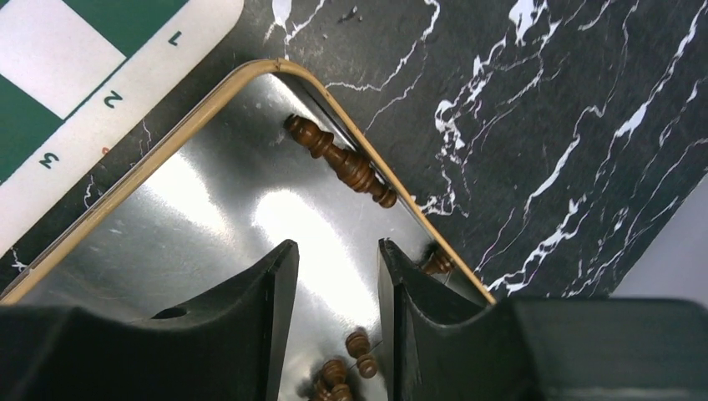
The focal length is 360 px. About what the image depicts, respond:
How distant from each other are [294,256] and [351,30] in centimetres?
11.0

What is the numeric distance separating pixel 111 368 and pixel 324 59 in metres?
0.16

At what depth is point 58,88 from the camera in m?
0.14

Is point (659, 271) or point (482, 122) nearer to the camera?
point (482, 122)

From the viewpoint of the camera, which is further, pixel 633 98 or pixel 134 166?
pixel 633 98

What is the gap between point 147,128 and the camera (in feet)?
0.52

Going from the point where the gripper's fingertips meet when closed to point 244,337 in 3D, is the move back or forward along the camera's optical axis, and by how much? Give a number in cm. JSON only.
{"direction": "back", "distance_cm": 7.8}

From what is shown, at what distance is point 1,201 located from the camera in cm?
15.2

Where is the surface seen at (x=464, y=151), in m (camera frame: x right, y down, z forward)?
(0.065, -0.031, 0.215)

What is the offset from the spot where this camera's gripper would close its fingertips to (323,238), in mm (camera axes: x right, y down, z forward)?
(-10, 2, 54)

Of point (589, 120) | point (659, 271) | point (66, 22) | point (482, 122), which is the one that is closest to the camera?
point (66, 22)

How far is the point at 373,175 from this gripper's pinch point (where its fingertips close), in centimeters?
4.7

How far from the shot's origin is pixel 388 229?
0.21 meters

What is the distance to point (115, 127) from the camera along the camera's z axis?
0.15 m

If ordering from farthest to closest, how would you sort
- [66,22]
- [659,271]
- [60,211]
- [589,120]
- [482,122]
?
[659,271] > [589,120] > [482,122] > [60,211] > [66,22]

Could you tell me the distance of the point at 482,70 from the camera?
0.20 metres

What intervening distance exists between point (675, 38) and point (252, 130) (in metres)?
0.27

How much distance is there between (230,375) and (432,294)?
47 millimetres

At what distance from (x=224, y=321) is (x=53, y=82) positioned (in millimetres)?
141

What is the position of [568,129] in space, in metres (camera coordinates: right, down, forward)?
(0.138, -0.049, 0.232)

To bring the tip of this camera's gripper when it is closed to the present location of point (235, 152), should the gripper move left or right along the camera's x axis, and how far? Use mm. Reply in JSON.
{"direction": "left", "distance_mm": 49}

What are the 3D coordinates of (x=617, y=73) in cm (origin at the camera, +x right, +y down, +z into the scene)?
(16.7, -8.3, 22.8)

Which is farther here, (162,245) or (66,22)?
(162,245)

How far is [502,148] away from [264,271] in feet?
0.57

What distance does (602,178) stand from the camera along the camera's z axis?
0.850ft

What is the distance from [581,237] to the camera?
27.6 cm

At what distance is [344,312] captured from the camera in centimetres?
22.8
